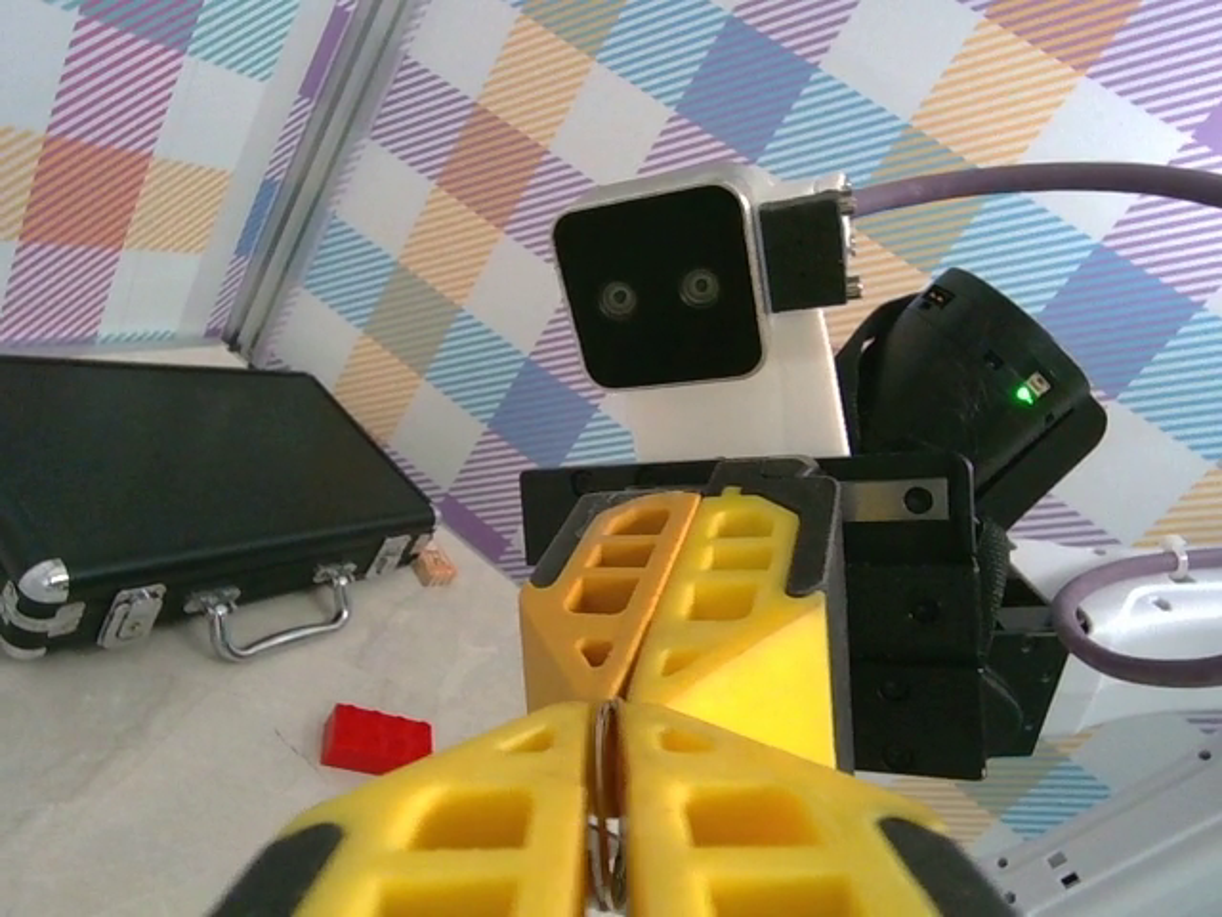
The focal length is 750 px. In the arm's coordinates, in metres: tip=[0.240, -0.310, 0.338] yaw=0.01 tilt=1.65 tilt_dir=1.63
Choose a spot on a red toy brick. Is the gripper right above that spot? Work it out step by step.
Red toy brick: pixel (375, 736)
Where the gripper would land: below the image
Error right in the image ~ 0.010 m
Error up in the image ~ 0.291 m
Image right, in the arm's axes = (cos(yaw), sin(yaw)) = (cos(0.01), sin(0.01)) = (1.000, 0.010)
Image up, in the arm's axes = (-sin(yaw), cos(yaw)) = (-0.010, 1.000)
Move = error right * image right + error up * image up = 0.010 * (1.000, 0.010) + 0.291 * (-0.010, 1.000) = (0.007, 0.291) m
Target = tip + move = (0.240, -0.310) + (0.007, 0.291) = (0.247, -0.019) m
Length of the move = sqrt(0.007**2 + 0.291**2) = 0.291 m
Lined up (within 0.02 m)? 0.291 >= 0.02, so no
